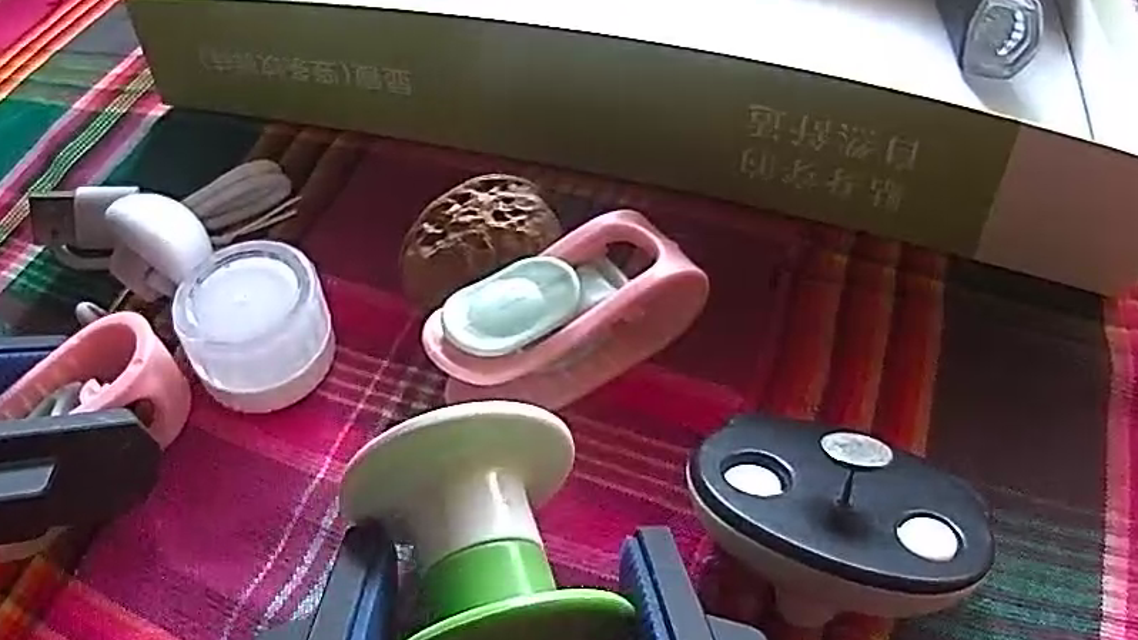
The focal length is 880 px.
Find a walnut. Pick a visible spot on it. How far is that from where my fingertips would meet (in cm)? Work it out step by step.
Where the fingertips would meet: at (507, 575), depth: about 12.9 cm
Walnut: at (485, 223), depth: about 14.7 cm
Forward = object depth - fingertip depth = 14.7 - 12.9 = 1.8 cm
Right of the fingertips: about -0.3 cm
Down from the fingertips: about -5.5 cm
Straight-line distance = sqrt(forward^2 + right^2 + down^2) = sqrt(1.8^2 + (-0.3)^2 + (-5.5)^2) = 5.8 cm
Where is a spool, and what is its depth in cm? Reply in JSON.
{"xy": [461, 481], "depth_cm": 11.5}
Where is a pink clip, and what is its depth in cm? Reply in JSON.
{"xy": [650, 312], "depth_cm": 14.2}
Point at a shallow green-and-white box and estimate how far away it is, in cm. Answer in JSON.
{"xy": [706, 10], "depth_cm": 22.6}
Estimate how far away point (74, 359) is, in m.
0.15
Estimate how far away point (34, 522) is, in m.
0.12
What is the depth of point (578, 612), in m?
0.10
